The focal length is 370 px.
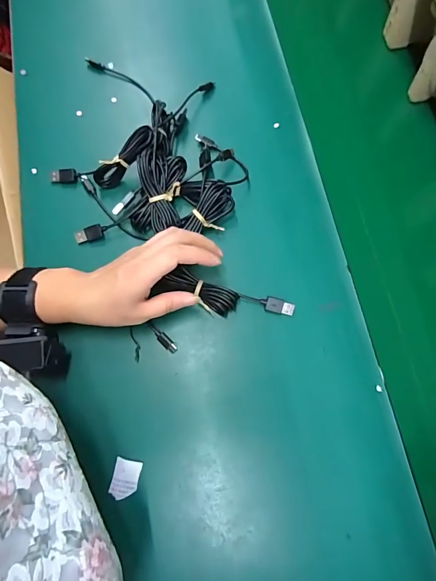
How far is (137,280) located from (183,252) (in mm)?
47

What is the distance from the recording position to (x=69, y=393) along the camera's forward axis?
0.374m

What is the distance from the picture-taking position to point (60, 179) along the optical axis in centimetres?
42.7

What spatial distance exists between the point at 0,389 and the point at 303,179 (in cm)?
35.2

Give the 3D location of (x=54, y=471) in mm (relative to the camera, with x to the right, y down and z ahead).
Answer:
(-107, 119, 242)

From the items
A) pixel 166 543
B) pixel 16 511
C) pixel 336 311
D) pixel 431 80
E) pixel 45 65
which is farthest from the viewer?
pixel 45 65

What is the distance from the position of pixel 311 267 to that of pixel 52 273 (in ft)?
0.877

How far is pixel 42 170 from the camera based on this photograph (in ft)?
1.419

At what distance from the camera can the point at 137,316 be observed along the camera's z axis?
339mm

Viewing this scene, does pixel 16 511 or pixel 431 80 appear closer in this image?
pixel 16 511

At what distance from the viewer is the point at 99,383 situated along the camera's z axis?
14.88 inches

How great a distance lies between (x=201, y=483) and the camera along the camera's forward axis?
1.127 feet

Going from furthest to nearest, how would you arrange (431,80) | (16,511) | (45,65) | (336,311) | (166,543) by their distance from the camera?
(45,65) → (431,80) → (336,311) → (166,543) → (16,511)

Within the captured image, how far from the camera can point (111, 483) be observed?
342 mm

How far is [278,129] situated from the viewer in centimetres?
45.1

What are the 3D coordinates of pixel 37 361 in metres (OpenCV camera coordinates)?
(-0.162, 0.064, 0.330)

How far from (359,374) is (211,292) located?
17.1 cm

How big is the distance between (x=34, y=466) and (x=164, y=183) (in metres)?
0.284

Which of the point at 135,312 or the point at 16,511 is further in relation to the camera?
the point at 135,312

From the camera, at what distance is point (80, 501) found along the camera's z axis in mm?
244

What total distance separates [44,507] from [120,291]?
16.5 centimetres

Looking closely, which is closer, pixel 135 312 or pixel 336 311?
pixel 135 312

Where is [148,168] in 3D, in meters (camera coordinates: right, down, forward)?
(-0.073, -0.129, 0.388)
